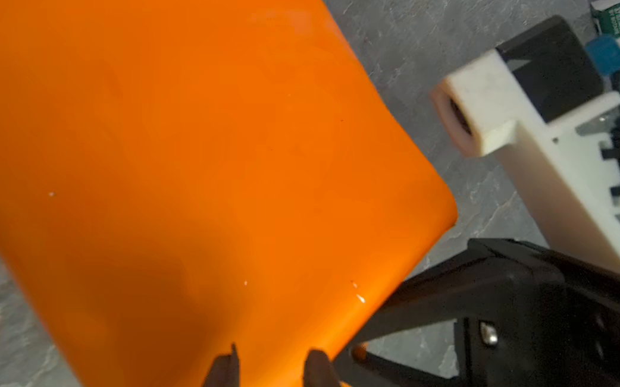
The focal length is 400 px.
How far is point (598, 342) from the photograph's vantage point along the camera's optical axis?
13.8cm

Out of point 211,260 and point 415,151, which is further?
point 415,151

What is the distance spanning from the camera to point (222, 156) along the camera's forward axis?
0.122 m

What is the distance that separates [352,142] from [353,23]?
0.524ft

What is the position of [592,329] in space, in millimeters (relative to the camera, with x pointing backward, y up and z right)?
(-141, -38, 87)

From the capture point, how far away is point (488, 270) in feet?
0.513

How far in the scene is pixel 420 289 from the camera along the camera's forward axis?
16.7 cm

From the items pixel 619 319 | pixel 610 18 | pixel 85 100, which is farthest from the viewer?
pixel 610 18

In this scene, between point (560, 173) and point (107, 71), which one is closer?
point (107, 71)

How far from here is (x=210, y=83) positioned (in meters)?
0.123

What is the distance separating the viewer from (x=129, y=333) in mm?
105

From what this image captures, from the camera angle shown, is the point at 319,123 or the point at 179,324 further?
the point at 319,123

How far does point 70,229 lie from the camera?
0.102m

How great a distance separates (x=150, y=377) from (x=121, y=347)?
0.010m

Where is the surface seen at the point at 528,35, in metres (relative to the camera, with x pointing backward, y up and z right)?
(-0.151, 0.054, 0.078)

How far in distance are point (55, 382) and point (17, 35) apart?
5.56 inches

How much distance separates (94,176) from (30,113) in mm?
24

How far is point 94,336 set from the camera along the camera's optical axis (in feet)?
0.336

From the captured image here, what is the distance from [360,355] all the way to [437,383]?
3.4cm

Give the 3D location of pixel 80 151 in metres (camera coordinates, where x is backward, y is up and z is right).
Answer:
(-0.104, 0.011, -0.064)

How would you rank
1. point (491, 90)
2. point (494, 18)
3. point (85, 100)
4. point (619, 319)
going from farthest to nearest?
point (494, 18) → point (491, 90) → point (619, 319) → point (85, 100)

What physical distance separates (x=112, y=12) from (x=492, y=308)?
0.153 meters

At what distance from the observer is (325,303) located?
125mm
